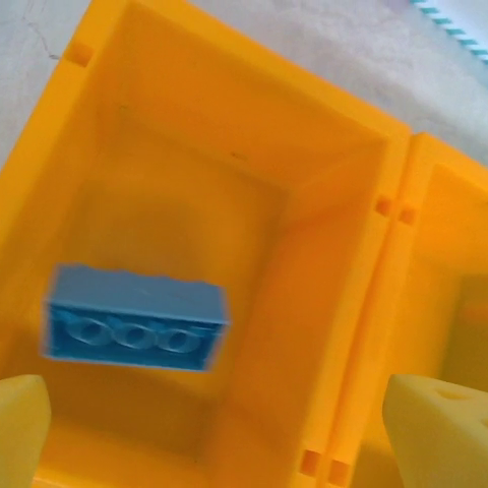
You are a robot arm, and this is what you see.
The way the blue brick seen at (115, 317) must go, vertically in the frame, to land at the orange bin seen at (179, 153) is up.
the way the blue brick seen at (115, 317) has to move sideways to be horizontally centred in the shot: right.
